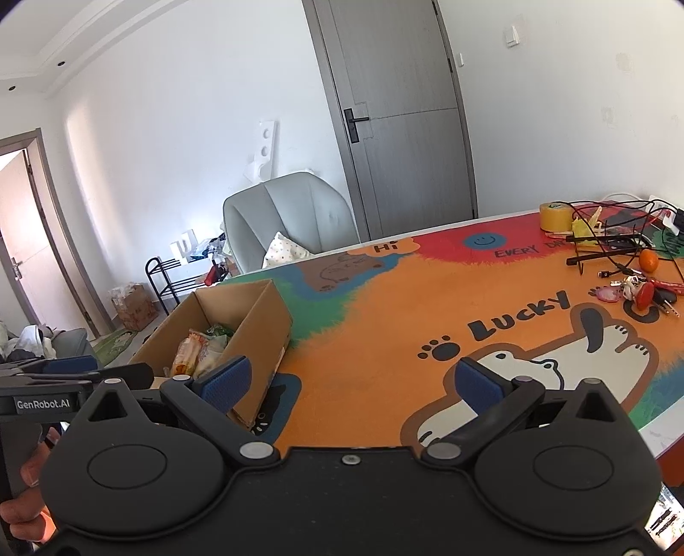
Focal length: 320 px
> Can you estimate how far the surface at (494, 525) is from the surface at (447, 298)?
47 cm
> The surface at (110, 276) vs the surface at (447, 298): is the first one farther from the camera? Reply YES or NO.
YES
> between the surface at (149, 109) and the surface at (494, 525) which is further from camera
the surface at (149, 109)
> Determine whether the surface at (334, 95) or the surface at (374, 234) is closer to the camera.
the surface at (334, 95)
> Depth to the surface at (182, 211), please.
209 cm
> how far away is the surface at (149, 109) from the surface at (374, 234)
193 cm
